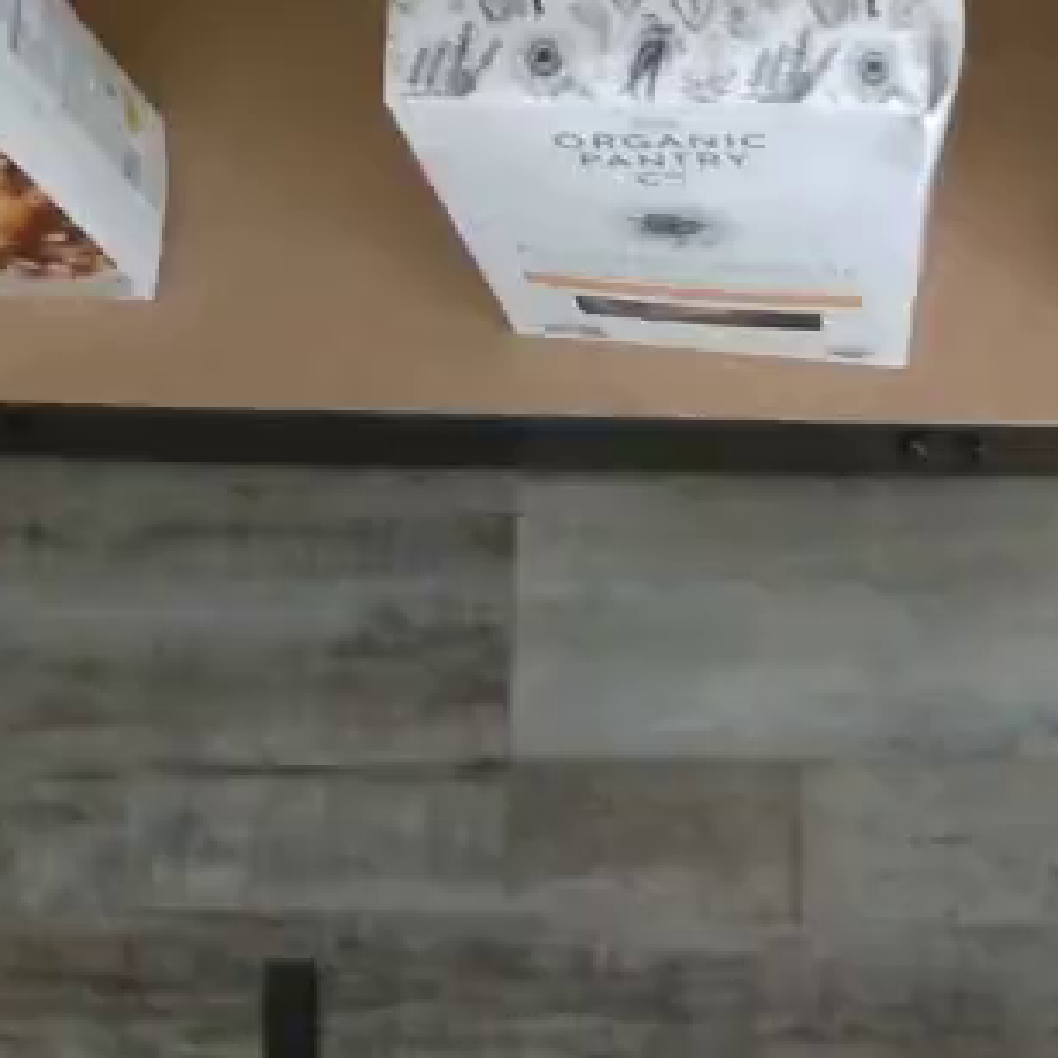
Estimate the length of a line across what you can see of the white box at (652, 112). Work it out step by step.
Physical size: about 12.2 cm
Opposite edges: (391, 112), (949, 112)
Size in the image = 949 - 391 = 558 px
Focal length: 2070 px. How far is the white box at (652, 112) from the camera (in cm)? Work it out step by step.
Depth = focal length * physical size / size in the image = 2070 * 12.2 / 558 = 45.3 cm
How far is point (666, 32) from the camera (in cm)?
44.7
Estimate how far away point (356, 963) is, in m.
0.688
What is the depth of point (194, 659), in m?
0.705
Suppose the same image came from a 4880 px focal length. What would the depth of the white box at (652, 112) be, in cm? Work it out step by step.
Depth = focal length * physical size / size in the image = 4880 * 12.2 / 558 = 106.7 cm
